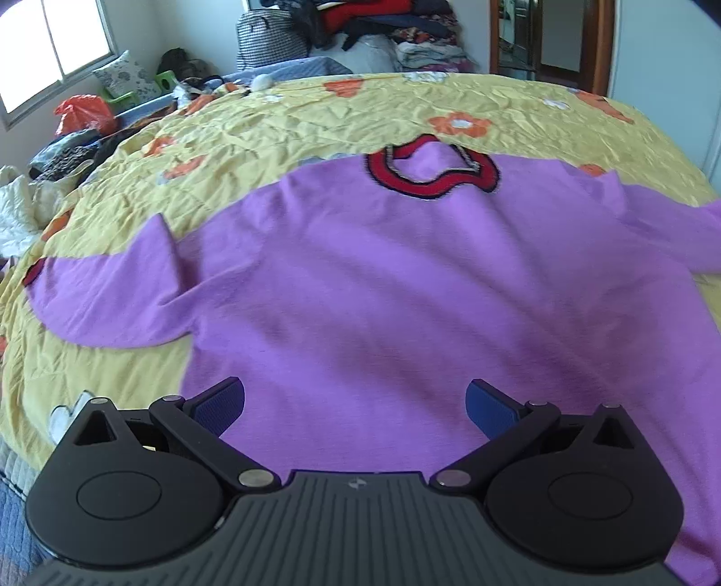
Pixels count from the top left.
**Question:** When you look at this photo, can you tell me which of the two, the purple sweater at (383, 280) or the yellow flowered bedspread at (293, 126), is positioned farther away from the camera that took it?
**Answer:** the yellow flowered bedspread

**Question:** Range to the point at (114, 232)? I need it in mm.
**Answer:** 375 millimeters

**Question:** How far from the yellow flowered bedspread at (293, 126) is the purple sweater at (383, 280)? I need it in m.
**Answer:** 0.38 meters

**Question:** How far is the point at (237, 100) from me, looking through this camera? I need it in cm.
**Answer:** 68 centimeters

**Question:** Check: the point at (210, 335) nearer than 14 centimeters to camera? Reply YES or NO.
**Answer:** NO

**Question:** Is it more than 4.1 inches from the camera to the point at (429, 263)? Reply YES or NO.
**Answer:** YES

